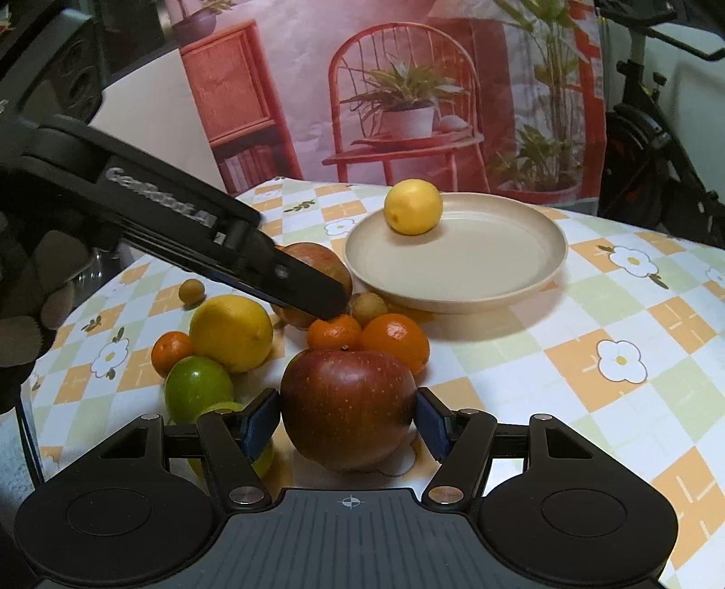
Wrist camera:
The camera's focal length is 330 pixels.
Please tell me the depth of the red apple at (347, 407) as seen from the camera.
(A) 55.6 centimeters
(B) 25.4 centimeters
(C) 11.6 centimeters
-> (C) 11.6 centimeters
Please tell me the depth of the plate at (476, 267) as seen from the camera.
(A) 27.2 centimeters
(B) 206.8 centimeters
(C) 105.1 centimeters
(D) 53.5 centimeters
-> (A) 27.2 centimeters
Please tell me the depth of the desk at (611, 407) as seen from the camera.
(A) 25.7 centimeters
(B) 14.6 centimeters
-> (B) 14.6 centimeters
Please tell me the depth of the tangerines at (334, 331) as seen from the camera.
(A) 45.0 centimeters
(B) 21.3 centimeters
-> (B) 21.3 centimeters
